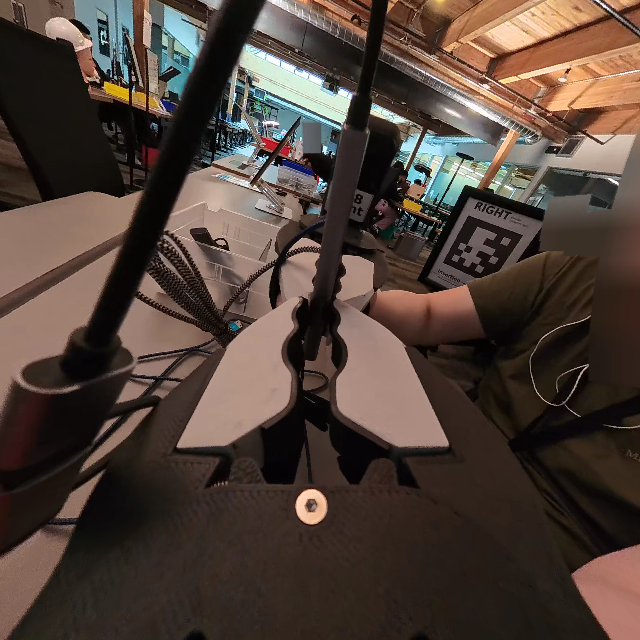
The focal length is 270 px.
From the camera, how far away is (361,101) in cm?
8.4

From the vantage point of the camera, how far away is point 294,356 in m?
0.100

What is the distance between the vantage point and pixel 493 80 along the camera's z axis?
4.612m

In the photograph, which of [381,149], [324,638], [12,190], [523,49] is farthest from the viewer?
[523,49]

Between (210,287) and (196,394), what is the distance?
0.357m

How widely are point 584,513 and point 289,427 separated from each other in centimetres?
44.9

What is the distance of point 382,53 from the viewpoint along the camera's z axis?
4.610 metres

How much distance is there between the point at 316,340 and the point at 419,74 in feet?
21.808

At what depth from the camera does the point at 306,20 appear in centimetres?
460.0

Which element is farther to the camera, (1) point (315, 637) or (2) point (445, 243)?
(2) point (445, 243)

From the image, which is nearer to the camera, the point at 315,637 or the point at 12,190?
the point at 315,637

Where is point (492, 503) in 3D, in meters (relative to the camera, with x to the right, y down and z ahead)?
(0.034, 0.037, 0.054)

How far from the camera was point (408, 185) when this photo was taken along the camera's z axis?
4842mm

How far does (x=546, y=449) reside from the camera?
1.188 ft

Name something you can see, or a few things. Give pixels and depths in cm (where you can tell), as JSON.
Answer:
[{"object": "hub", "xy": [341, 207], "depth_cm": 9.8}, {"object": "marker sign", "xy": [481, 242], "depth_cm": 78.1}, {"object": "clear plastic bin", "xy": [235, 242]}]

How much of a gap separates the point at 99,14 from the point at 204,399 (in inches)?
321.73

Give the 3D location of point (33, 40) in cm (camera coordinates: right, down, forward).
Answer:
(-70.8, -69.1, 66.3)

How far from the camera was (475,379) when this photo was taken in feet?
6.362
